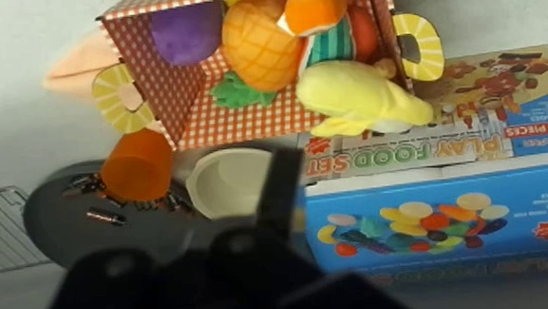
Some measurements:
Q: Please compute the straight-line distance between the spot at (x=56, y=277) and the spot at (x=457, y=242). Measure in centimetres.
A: 66.2 centimetres
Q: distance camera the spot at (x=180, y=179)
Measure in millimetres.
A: 917 millimetres
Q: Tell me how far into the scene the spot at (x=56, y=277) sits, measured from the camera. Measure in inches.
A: 44.1 inches
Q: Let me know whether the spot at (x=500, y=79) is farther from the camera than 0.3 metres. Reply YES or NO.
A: YES
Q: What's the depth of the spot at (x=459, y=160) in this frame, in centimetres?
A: 63.8 centimetres
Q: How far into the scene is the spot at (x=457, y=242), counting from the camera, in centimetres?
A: 70.7 centimetres
